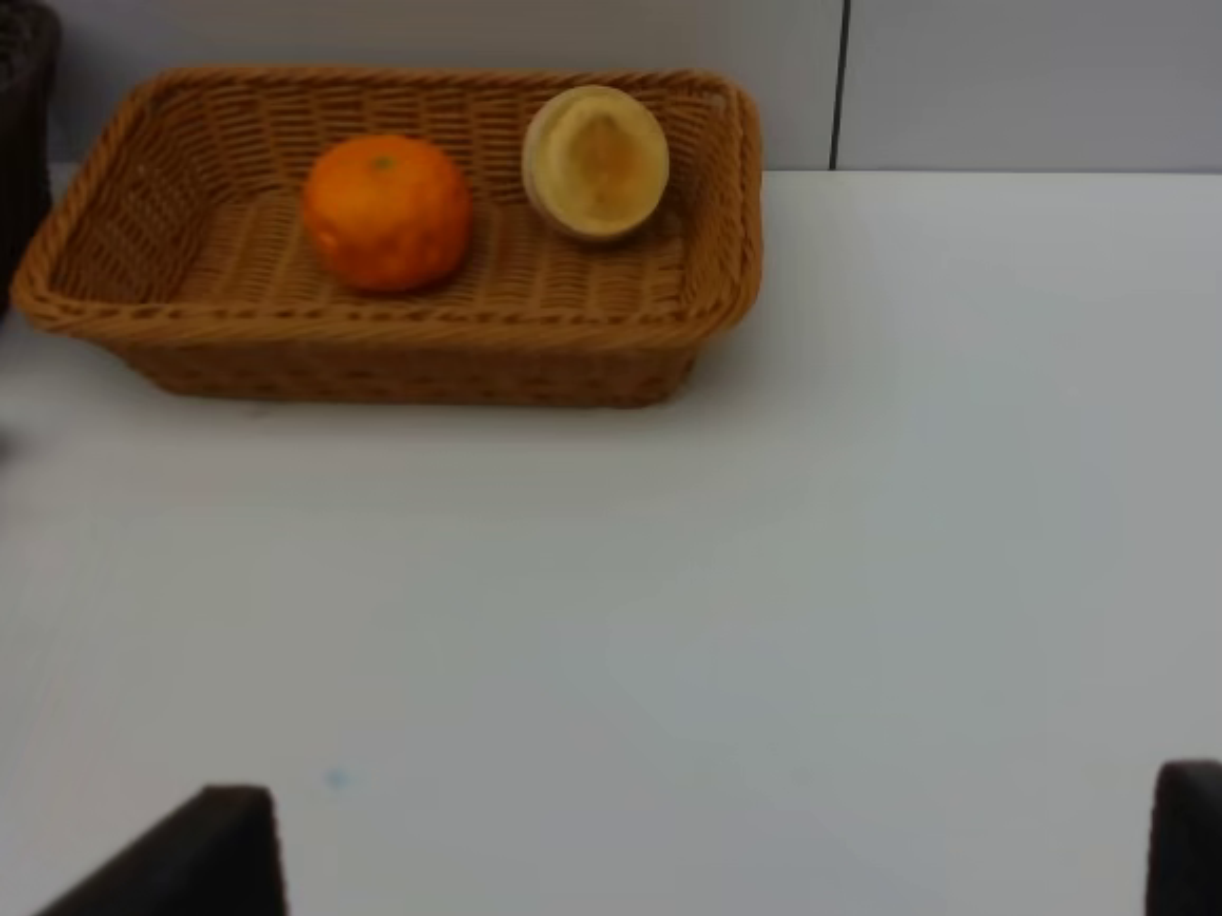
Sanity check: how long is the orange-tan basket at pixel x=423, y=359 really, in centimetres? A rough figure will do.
32 centimetres
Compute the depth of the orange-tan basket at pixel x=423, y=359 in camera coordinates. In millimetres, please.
562 millimetres
